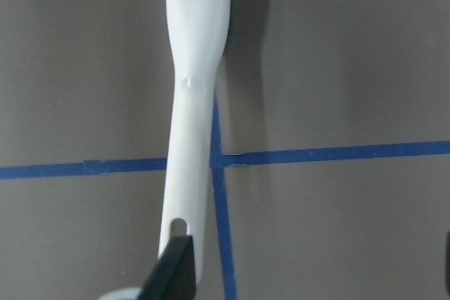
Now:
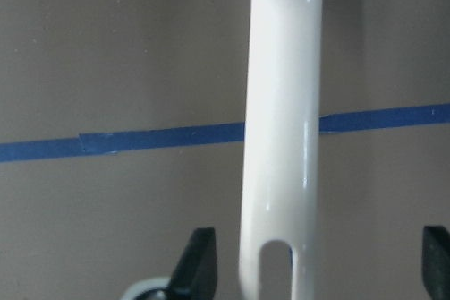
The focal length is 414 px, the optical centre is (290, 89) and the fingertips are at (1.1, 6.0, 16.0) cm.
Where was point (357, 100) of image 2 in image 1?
[260, 144]
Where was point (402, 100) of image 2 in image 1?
[289, 145]
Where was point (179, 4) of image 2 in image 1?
[148, 81]
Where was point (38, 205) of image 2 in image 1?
[55, 207]
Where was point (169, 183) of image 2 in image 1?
[139, 195]
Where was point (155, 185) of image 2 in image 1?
[130, 196]
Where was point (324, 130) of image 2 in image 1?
[239, 163]
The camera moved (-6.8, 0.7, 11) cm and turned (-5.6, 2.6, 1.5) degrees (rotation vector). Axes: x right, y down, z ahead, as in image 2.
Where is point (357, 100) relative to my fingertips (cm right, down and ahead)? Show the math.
Same point in image 1: (260, 144)
Lens distortion: small
Corrected for the turn = (260, 144) rotated by (5.6, -2.6, -1.5) degrees = (242, 104)
Disparity in x = 242 - 357 = -115 px
Pixels from centre = 242 - 290 = -48 px
Depth = (focal length * move right - pixels from centre * move ahead) / disparity = (414 * (-6.8) - (-48) * 11) / (-115) = (-2815.2 - (-528)) / (-115) = -2287.2 / (-115) = 19.9 cm
Right of the camera = (x - centre x) * depth / focal length = (357 - 290) * 19.9 / 414 = 3.2 cm
Down from the camera = (y - centre y) * depth / focal length = (100 - 89) * 19.9 / 414 = 0.5 cm
Offset = (right, down, depth) - fingertips = (3.2, 0.5, 19.9) - (1.1, 6.0, 16.0) = (2.1, -5.5, 3.9) cm
Between the fingers? no
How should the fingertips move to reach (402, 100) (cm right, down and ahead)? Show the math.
Same point in image 1: (289, 145)
Lens distortion: small
Corrected for the turn = (289, 145) rotated by (5.6, -2.6, -1.5) degrees = (271, 104)
Disparity in x = 271 - 402 = -131 px
Pixels from centre = 271 - 290 = -19 px
Depth = (focal length * move right - pixels from centre * move ahead) / disparity = (414 * (-6.8) - (-19) * 11) / (-131) = (-2815.2 - (-209)) / (-131) = -2606.2 / (-131) = 19.9 cm
Right of the camera = (x - centre x) * depth / focal length = (402 - 290) * 19.9 / 414 = 5.4 cm
Down from the camera = (y - centre y) * depth / focal length = (100 - 89) * 19.9 / 414 = 0.5 cm
Offset = (right, down, depth) - fingertips = (5.4, 0.5, 19.9) - (1.1, 6.0, 16.0) = (4.3, -5.5, 3.9) cm
Between the fingers? no
